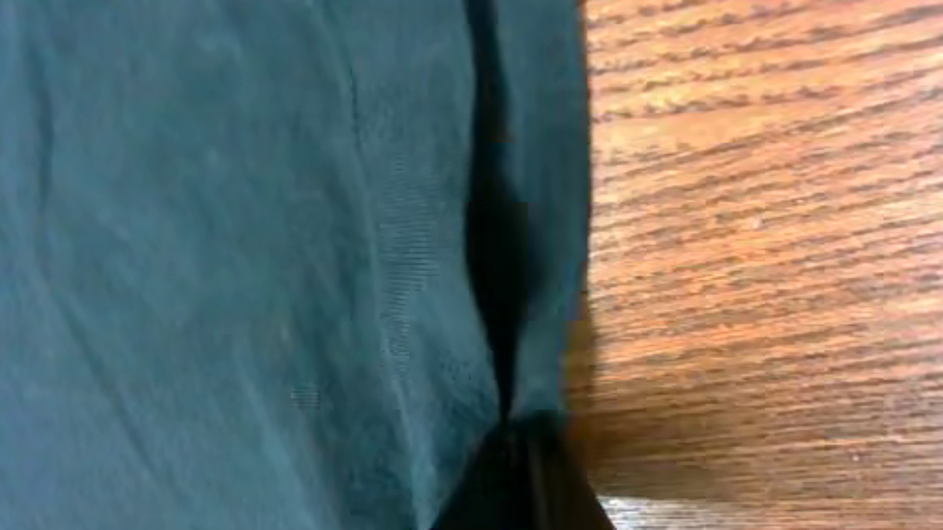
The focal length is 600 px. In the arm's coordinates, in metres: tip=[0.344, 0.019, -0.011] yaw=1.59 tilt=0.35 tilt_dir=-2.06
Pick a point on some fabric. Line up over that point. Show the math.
Fabric: pixel (262, 88)
Spot straight below the gripper: (525, 449)
Offset right in the picture ≈ -0.045 m
Offset up in the picture ≈ 0.057 m
Picture right, in the arm's axes = (cos(yaw), sin(yaw)) = (cos(1.59), sin(1.59)) = (-0.019, 1.000)
Picture up, in the arm's axes = (-sin(yaw), cos(yaw)) = (-1.000, -0.019)
Move = offset right × picture right + offset up × picture up = -0.045 × (-0.019, 1.000) + 0.057 × (-1.000, -0.019) = (-0.056, -0.046) m
New position = tip + move = (0.344, 0.019) + (-0.056, -0.046) = (0.288, -0.027) m
Length of the move = √((-0.056)² + (-0.046)²) = 0.072 m
Already lined up (within 0.02 m)? 0.072 ≥ 0.02, so no
